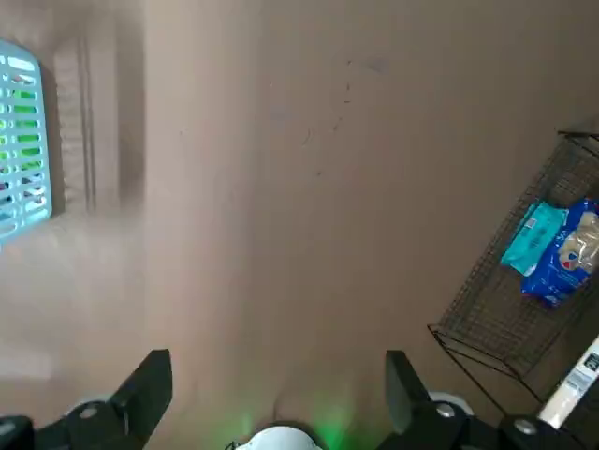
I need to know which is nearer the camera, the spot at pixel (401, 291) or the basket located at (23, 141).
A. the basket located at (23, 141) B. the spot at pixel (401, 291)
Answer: A.
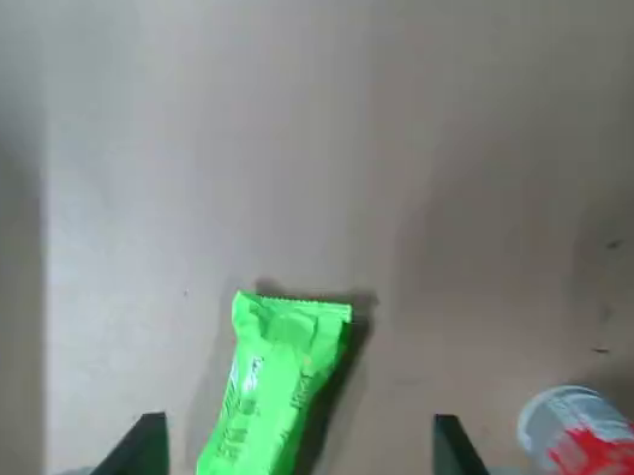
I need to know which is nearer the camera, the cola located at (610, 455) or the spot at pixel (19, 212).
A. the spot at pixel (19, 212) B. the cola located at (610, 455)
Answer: B.
